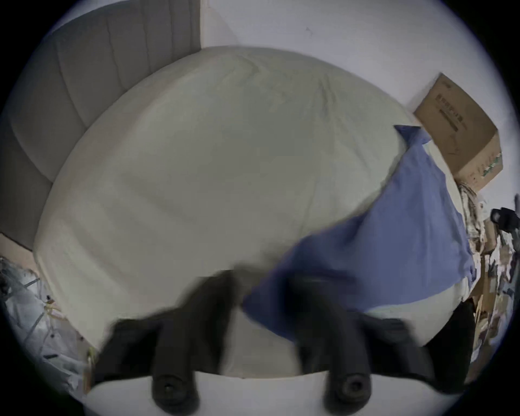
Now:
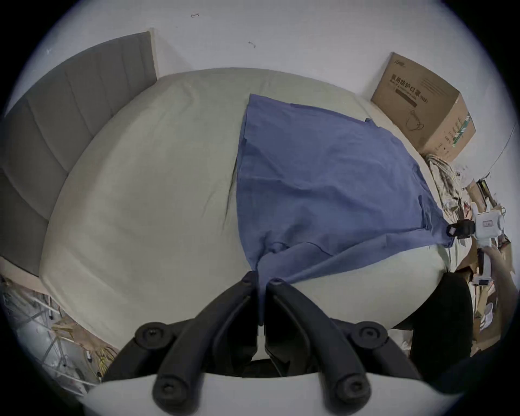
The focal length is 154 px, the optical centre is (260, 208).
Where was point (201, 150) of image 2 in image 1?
[294, 123]
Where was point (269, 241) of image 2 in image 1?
moved
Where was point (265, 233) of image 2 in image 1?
moved
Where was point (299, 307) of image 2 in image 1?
on the gripper
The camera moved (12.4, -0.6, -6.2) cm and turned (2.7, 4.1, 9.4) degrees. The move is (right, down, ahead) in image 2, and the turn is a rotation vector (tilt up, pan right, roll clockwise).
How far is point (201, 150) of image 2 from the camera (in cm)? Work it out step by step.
Same point in image 1: (294, 123)
Lens distortion: too large to triangulate
Depth by eye ≈ 26.0 cm
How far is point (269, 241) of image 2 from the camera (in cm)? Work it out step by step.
Same point in image 1: it moved, so can't triangulate
Depth by eye ≈ 18.9 cm
